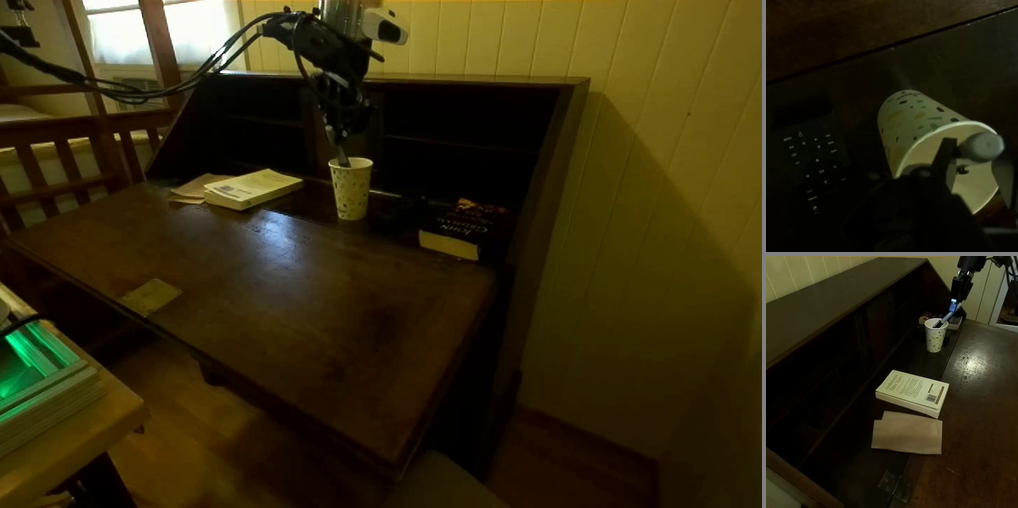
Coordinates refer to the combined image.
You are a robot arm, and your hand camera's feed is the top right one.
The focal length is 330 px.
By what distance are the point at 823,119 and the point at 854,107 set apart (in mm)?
41

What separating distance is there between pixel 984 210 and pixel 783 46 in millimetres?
301

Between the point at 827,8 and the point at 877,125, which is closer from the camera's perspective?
the point at 827,8

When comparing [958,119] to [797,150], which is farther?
[797,150]

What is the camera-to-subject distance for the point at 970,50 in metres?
0.32

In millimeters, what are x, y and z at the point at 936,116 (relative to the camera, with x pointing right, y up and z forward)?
(32, 7, 240)

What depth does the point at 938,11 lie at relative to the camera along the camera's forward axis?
29.8cm

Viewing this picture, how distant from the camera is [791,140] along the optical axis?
28.3cm

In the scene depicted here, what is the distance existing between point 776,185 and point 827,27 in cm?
15.8

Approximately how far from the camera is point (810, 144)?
0.29 m

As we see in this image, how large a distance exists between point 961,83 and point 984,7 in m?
0.08

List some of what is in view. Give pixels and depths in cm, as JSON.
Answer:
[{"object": "black remote", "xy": [816, 165], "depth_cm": 29.9}]

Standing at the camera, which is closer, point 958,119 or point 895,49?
point 958,119

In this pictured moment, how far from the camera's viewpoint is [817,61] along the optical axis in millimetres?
289

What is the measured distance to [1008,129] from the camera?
1.239 ft

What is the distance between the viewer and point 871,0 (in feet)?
0.92

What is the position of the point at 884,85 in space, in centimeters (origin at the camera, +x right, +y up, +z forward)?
(-0.7, 3.9, 31.4)

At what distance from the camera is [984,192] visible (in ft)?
0.86
